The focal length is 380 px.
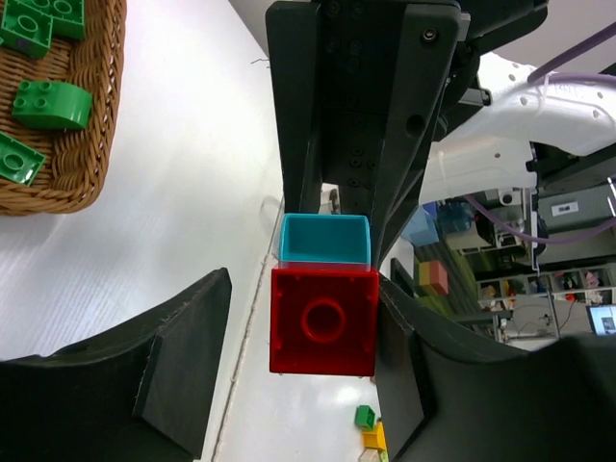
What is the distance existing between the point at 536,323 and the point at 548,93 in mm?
3144

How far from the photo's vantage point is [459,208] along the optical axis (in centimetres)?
504.0

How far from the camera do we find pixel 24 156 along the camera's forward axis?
0.943 ft

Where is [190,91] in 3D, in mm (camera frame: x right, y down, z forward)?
(-158, -181, 489)

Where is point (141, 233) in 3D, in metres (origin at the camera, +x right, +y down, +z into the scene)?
(-0.175, 0.002, 0.388)

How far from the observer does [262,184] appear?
22.97 inches

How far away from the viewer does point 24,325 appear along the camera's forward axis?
0.285 meters

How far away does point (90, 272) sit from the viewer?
0.335 m

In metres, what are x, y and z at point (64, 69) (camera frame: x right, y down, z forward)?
(-0.227, -0.148, 0.342)

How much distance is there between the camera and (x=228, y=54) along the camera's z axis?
0.575m

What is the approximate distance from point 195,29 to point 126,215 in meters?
0.304

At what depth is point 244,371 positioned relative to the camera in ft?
1.531

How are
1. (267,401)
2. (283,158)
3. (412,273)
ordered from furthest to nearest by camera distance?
(412,273), (267,401), (283,158)

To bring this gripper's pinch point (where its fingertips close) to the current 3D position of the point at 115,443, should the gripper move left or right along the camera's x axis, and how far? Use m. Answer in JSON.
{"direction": "left", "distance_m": 0.028}

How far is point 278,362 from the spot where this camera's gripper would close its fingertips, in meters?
0.037

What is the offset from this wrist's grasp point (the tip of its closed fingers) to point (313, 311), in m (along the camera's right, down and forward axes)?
(0.007, 0.007, -0.028)

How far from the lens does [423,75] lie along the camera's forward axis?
0.151 meters

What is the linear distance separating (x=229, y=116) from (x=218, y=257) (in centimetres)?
21.2

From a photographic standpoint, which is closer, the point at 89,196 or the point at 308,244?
the point at 308,244

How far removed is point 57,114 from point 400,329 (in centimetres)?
32.1

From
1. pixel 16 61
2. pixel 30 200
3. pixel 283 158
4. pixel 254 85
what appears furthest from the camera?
pixel 254 85

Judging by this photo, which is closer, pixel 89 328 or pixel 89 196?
pixel 89 196

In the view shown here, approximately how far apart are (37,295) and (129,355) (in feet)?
0.961

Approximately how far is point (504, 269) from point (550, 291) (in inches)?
27.19

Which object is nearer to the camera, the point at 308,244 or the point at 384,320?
the point at 384,320

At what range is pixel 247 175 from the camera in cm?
55.7

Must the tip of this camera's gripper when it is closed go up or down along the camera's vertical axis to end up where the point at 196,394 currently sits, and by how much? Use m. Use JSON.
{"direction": "down", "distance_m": 0.028}
